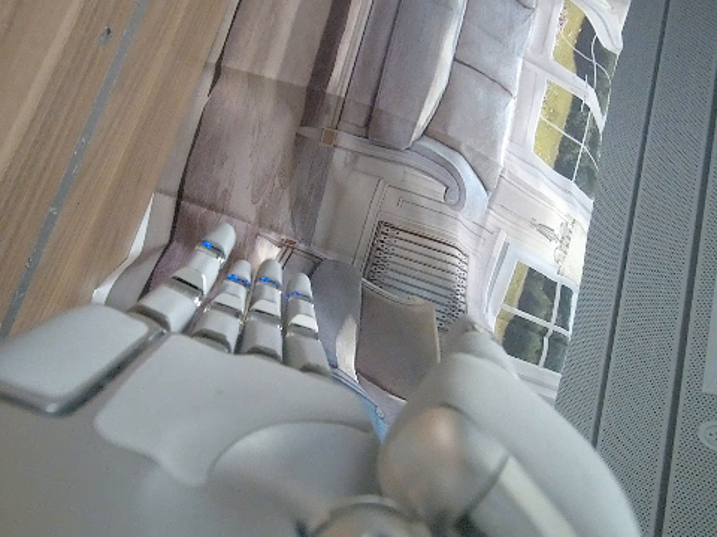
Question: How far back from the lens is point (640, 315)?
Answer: 133 centimetres

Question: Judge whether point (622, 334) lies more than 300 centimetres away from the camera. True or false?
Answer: False

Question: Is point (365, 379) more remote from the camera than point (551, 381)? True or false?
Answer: False

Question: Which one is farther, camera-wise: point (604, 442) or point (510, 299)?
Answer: Point (604, 442)

